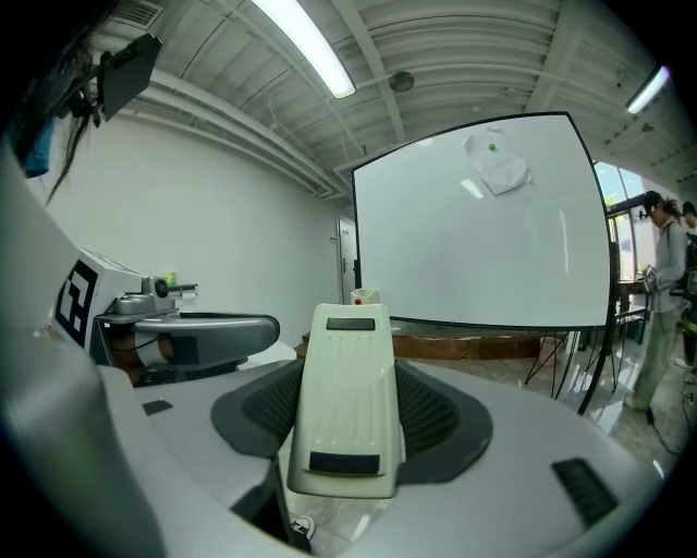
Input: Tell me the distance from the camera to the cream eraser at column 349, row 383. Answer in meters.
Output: about 0.08m
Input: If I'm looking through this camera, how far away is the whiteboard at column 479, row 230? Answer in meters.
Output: about 0.55m
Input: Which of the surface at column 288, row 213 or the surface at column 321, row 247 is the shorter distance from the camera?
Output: the surface at column 288, row 213
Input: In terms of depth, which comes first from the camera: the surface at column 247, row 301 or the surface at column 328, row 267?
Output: the surface at column 247, row 301
